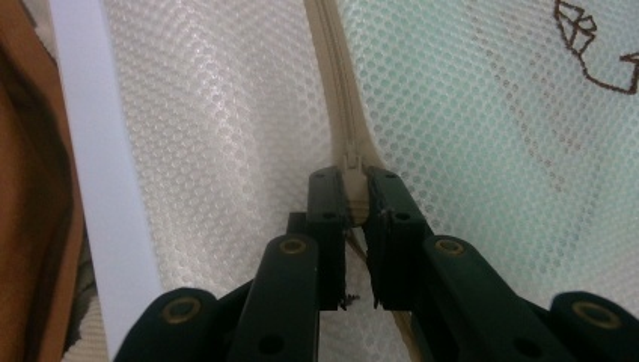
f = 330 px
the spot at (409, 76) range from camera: 13.5 centimeters
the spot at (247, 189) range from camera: 10.4 centimeters
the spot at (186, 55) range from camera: 10.9 centimeters
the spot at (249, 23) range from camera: 11.9 centimeters
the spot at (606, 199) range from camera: 14.2 centimeters
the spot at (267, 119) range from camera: 11.1 centimeters
